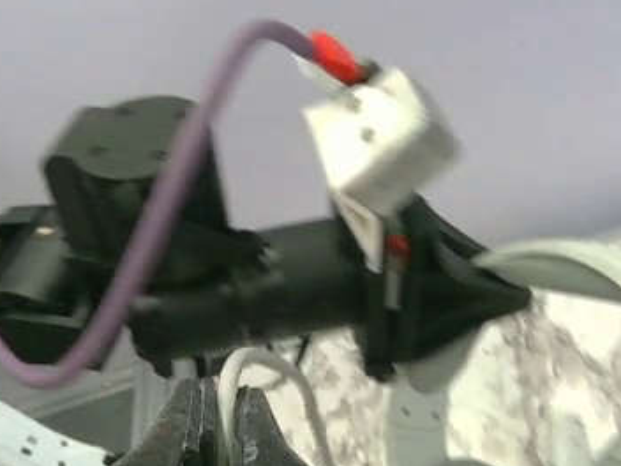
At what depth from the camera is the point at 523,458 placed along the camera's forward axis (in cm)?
60.3

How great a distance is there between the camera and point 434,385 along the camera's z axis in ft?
1.259

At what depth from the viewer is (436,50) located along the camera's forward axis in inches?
26.47

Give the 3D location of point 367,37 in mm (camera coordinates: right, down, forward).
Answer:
(51, -175, 655)

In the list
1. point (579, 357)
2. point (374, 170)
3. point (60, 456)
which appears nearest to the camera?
point (374, 170)

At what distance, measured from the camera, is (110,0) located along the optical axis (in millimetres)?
599

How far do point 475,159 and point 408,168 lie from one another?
50.1cm

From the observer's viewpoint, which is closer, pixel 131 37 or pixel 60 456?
pixel 60 456

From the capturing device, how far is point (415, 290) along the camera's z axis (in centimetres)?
32.1

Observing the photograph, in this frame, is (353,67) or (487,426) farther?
(487,426)

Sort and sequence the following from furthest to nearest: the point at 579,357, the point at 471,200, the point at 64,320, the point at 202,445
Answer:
the point at 471,200 > the point at 579,357 > the point at 64,320 > the point at 202,445

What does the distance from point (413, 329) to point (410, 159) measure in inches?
4.22

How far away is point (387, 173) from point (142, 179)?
9.2cm

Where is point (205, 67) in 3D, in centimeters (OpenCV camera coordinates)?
(-9.7, -15.0, 64.7)

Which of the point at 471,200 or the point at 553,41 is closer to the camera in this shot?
the point at 553,41

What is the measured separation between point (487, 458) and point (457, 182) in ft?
0.960

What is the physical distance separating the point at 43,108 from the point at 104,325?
16.40 inches

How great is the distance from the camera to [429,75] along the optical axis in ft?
2.248

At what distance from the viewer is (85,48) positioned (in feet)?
2.028

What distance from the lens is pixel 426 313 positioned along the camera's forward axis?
34.4cm

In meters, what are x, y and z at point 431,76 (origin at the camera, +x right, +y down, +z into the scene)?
(0.114, -0.147, 0.687)

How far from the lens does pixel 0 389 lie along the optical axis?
2.804 feet

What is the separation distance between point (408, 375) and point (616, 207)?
53.4cm
